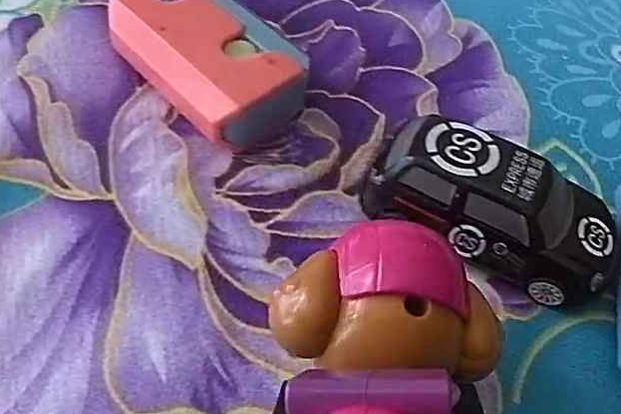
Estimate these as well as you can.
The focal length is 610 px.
Operator: Hey, can you tell me if the black toy car is narrower than 2.1 centimetres?
Robot: No.
Operator: quick one: in the image, would the black toy car go down or up to get to the toy dog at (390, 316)?
Robot: Down.
Operator: Judging by the image, which way, down or up, should the black toy car go to reach the pink helmet?
Robot: Down.
